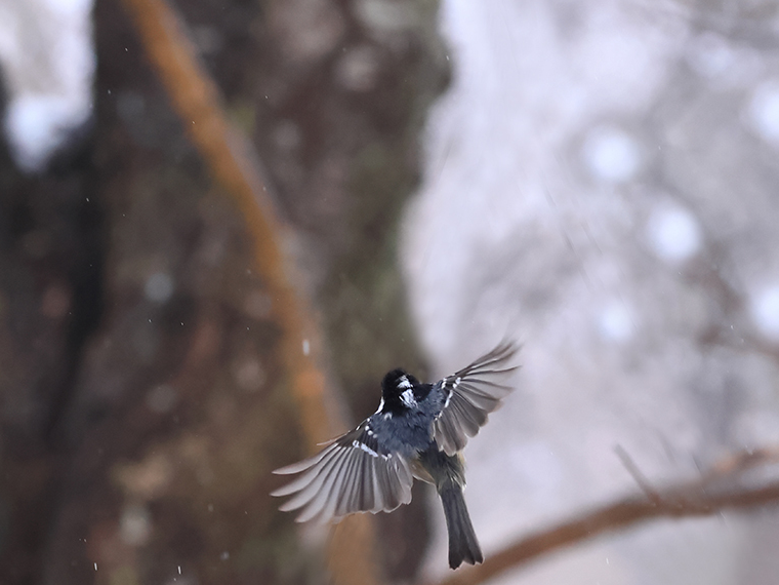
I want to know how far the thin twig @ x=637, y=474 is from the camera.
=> 498 mm
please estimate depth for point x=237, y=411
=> 442 mm
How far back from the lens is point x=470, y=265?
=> 595 mm
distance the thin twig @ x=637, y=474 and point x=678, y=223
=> 237 mm
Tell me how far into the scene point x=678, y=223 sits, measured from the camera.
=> 635 mm
